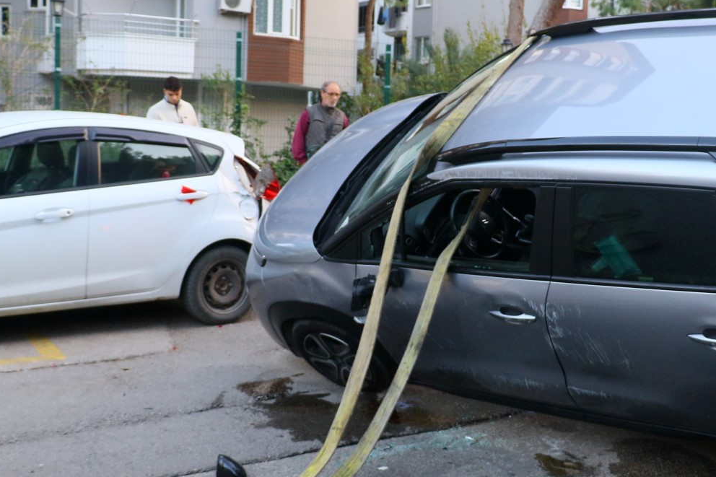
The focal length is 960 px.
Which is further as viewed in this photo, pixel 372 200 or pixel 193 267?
pixel 193 267

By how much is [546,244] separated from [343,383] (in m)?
1.70

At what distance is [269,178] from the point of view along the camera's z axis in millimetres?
7565

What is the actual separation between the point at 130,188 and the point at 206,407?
207 cm

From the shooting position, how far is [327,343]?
524cm

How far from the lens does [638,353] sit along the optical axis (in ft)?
13.1

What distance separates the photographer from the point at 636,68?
438 cm

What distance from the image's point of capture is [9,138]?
650 cm

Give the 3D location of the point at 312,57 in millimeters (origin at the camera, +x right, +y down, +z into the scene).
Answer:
(-822, -3311, 17414)

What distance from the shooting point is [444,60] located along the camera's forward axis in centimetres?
1544

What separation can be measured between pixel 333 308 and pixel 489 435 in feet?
3.35

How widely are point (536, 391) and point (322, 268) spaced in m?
1.32

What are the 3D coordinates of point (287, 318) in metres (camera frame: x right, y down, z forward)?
(-0.38, 0.44, 5.30)

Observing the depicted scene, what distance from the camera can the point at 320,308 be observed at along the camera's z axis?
503 cm

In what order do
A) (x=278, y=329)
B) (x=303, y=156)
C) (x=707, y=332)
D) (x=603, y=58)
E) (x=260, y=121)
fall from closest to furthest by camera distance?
(x=707, y=332), (x=603, y=58), (x=278, y=329), (x=303, y=156), (x=260, y=121)

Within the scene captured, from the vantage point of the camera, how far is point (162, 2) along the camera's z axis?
926 inches

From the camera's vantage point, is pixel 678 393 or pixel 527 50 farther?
pixel 527 50

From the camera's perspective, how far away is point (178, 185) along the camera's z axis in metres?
7.02

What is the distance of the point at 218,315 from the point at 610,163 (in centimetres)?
401

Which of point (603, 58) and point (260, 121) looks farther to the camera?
point (260, 121)

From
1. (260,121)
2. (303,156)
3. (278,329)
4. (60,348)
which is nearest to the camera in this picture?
(278,329)

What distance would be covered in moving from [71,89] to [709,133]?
34.8 ft

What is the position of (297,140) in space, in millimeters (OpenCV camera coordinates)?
(-657, -1074, 10459)
